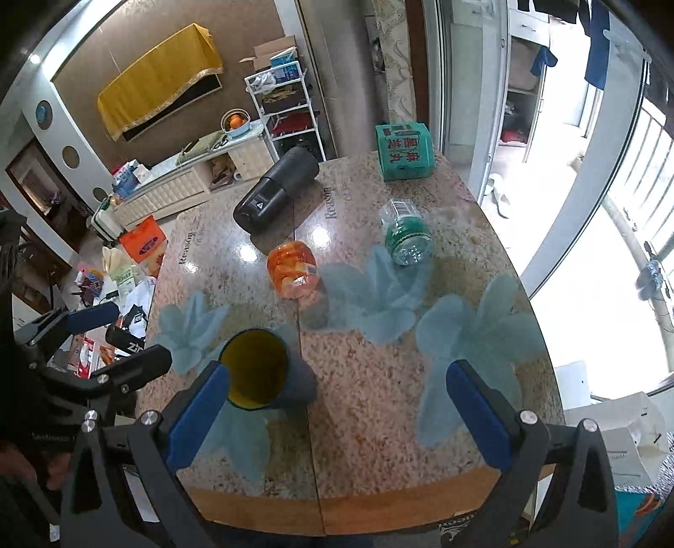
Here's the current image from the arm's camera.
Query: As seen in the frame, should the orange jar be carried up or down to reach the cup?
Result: down
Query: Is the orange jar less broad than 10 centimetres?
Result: yes
